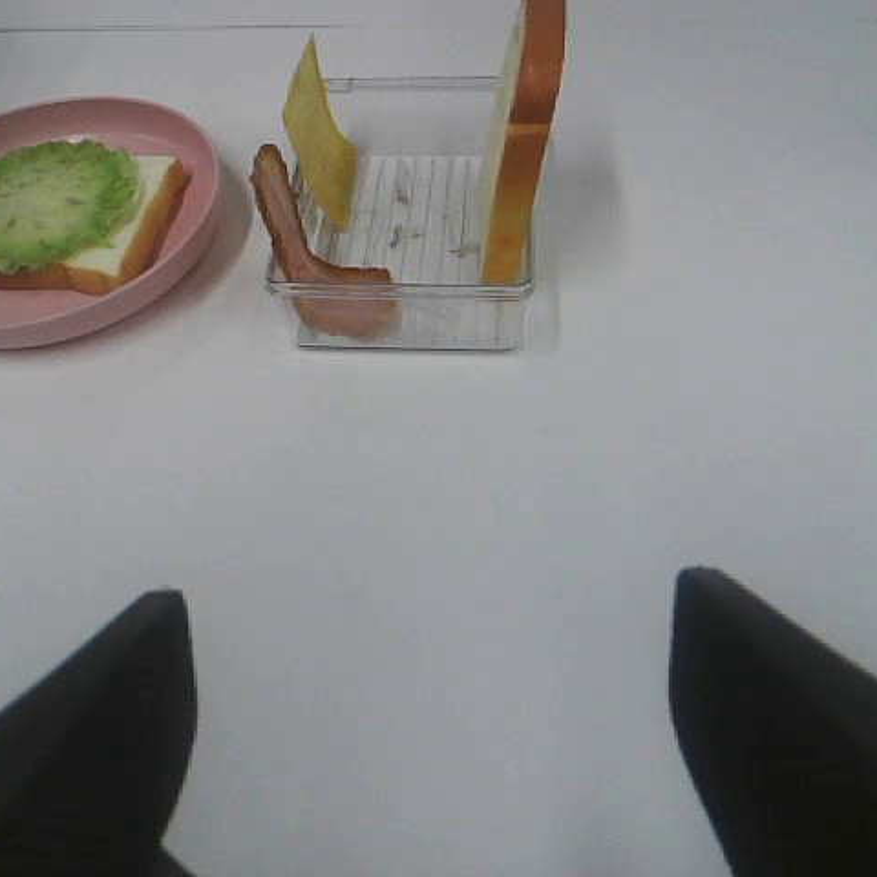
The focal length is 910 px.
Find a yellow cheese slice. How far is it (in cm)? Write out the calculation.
Pixel: (326, 154)
Edge pixels: (295, 72), (350, 216)
Apparent size = √((350 - 295)² + (216 - 72)²) = 154 px
Physical size ≈ 8.8 cm
Distance from the camera = focal length · physical size / apparent size = 910 · 8.8 / 154 = 52.0 cm
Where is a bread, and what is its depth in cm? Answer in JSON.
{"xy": [532, 68], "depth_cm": 41.0}
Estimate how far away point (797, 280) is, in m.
0.495
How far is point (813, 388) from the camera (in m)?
0.446
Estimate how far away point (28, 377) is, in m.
0.480
